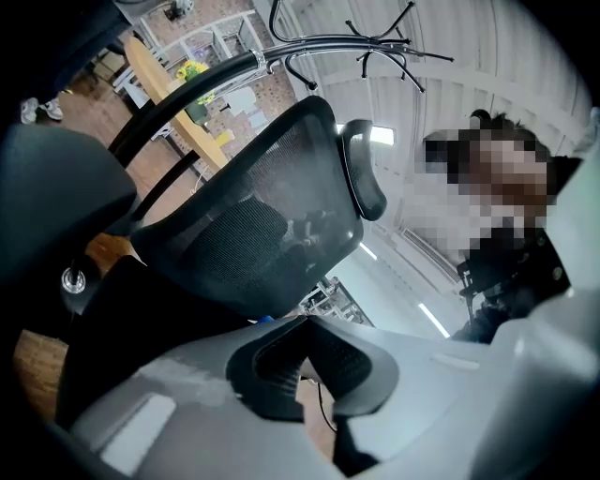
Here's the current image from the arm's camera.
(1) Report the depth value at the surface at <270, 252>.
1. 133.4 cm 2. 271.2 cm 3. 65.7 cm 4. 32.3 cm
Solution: 4
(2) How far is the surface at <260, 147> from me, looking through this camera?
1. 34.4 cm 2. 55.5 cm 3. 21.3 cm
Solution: 3
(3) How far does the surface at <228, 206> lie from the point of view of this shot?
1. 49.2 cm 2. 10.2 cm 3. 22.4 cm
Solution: 3
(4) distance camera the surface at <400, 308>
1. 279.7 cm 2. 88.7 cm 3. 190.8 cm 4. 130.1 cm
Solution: 1
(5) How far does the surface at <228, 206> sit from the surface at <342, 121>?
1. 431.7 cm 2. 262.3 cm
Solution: 2
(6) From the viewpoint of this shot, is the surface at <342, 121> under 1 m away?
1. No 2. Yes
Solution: 1
